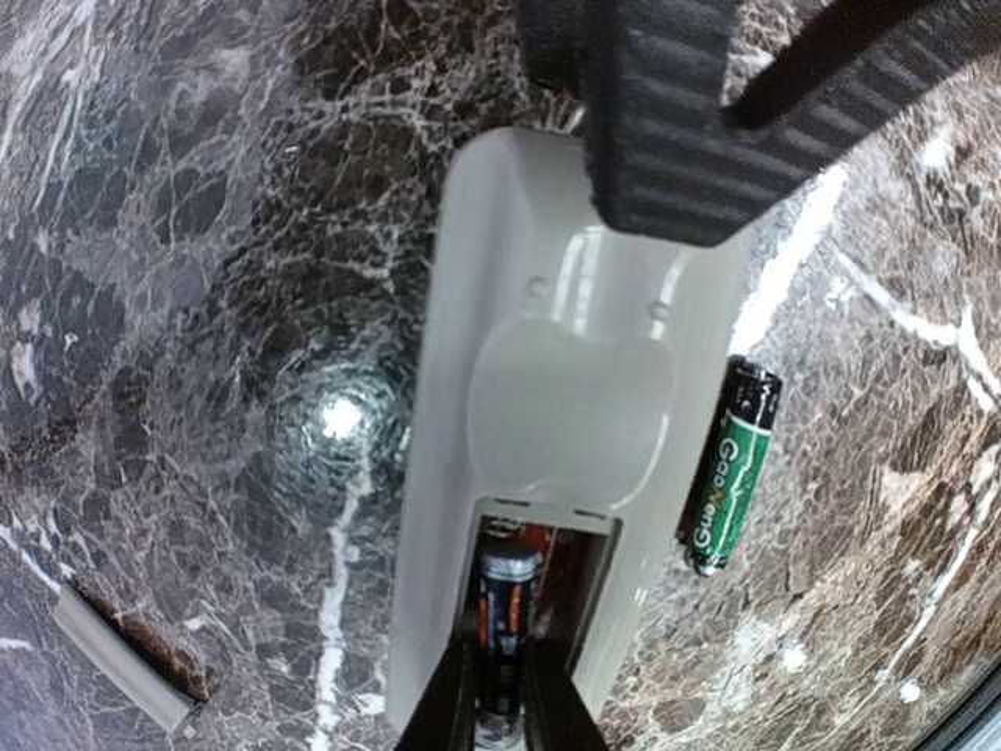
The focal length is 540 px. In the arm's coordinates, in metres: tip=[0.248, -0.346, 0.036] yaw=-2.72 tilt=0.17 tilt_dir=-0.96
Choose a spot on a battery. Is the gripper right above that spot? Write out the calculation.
Battery: pixel (504, 601)
Going straight down, the gripper lands at: (500, 662)
Gap right in the picture ≈ 0.001 m
Gap up in the picture ≈ 0.018 m
Picture right, in the arm's axes = (cos(yaw), sin(yaw)) = (cos(-2.72), sin(-2.72)) = (-0.912, -0.409)
Picture up, in the arm's axes = (-sin(yaw), cos(yaw)) = (0.409, -0.912)
Move = gap right · picture right + gap up · picture up = 0.001 · (-0.912, -0.409) + 0.018 · (0.409, -0.912) = (0.006, -0.017) m
Target = tip + move = (0.248, -0.346) + (0.006, -0.017) = (0.254, -0.363) m
Distance to move = √(0.006² + (-0.017)²) = 0.018 m
Lined up (within 0.02 m)? 0.018 < 0.02, so yes
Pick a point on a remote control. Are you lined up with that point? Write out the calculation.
Remote control: pixel (563, 407)
Going straight down, the gripper lands at: (500, 662)
Gap right in the picture ≈ 0.009 m
Gap up in the picture ≈ 0.053 m
Picture right, in the arm's axes = (cos(yaw), sin(yaw)) = (cos(-2.72), sin(-2.72)) = (-0.912, -0.409)
Picture up, in the arm's axes = (-sin(yaw), cos(yaw)) = (0.409, -0.912)
Move = gap right · picture right + gap up · picture up = 0.009 · (-0.912, -0.409) + 0.053 · (0.409, -0.912) = (0.013, -0.052) m
Target = tip + move = (0.248, -0.346) + (0.013, -0.052) = (0.261, -0.398) m
Distance to move = √(0.013² + (-0.052)²) = 0.054 m
Lined up (within 0.02 m)? 0.054 ≥ 0.02, so no
